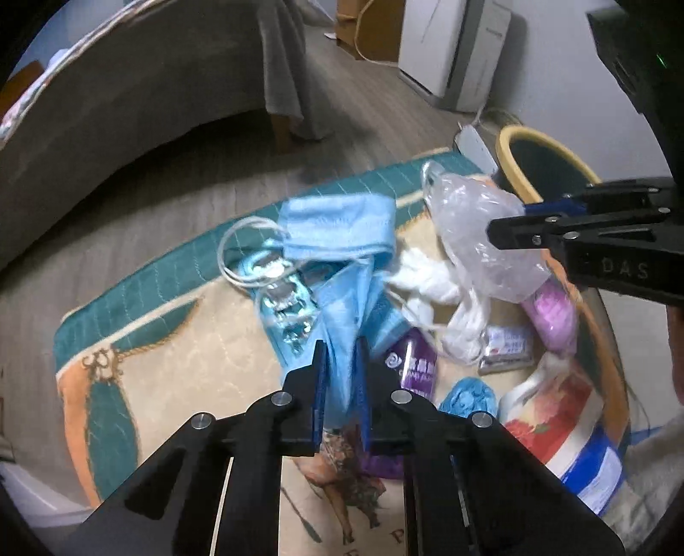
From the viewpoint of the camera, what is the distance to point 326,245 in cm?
16.5

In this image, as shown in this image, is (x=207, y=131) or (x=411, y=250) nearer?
(x=411, y=250)

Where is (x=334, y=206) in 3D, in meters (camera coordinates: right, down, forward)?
(-0.005, -0.051, 0.172)

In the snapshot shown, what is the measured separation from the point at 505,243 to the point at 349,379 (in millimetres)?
110

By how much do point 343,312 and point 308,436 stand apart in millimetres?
66

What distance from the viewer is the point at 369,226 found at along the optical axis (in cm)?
16.4

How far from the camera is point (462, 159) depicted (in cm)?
24.9

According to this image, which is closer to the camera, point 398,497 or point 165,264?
point 398,497

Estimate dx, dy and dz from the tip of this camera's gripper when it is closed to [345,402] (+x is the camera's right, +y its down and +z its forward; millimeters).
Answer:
(2, 19, -21)

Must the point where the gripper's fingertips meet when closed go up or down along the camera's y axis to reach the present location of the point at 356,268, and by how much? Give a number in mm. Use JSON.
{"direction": "up", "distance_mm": 42}

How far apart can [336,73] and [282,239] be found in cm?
118.1

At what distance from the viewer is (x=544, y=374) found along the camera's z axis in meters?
0.122

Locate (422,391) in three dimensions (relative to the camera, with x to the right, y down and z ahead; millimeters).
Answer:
(44, 59, 130)

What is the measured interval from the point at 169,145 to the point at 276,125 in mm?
439

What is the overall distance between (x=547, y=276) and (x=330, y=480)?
0.184 metres

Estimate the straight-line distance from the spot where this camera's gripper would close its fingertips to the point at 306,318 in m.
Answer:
0.044

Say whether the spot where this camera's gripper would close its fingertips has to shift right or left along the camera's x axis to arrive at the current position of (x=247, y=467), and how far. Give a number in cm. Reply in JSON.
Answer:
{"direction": "left", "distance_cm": 2.3}

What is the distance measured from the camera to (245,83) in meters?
0.397

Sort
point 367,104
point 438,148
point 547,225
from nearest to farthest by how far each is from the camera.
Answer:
point 547,225 < point 438,148 < point 367,104

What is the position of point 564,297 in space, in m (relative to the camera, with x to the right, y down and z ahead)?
(0.163, 0.011, 0.142)

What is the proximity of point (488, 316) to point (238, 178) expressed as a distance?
0.590 metres

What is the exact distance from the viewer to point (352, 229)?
0.546 ft

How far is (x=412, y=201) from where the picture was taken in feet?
0.693

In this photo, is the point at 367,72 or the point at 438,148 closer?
the point at 438,148

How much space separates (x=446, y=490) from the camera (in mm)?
41

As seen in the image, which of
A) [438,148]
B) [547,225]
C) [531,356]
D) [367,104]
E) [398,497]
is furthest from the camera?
[367,104]

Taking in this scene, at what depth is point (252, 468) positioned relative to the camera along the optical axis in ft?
0.160
